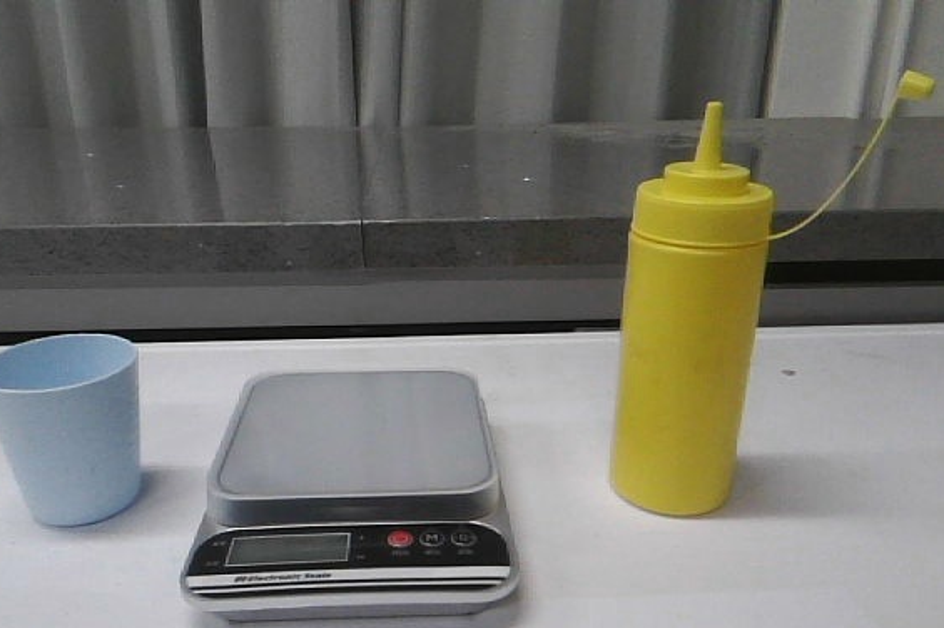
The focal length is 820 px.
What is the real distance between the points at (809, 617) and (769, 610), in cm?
1.6
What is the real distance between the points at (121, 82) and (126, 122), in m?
0.057
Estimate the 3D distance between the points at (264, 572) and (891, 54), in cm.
122.4
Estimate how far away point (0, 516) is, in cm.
43.6
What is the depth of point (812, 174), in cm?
123.2
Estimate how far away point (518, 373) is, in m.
0.604
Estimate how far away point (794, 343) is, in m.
0.648
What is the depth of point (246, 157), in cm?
123.1
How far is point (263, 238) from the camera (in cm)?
62.8
